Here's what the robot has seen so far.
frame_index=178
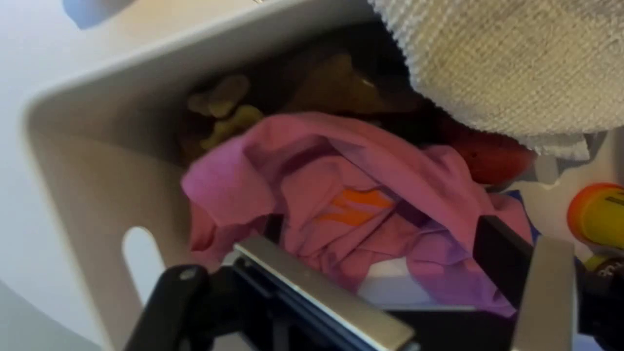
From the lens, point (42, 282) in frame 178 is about 41.9cm away.
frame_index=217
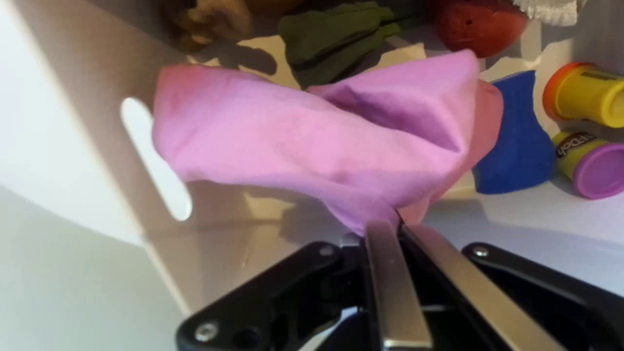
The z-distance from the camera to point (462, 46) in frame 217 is 26.1cm.
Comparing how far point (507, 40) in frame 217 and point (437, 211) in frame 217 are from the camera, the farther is point (437, 211) in frame 217.
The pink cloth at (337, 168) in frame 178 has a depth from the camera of 23.6cm.
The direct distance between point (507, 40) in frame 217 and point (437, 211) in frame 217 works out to 17.4cm.
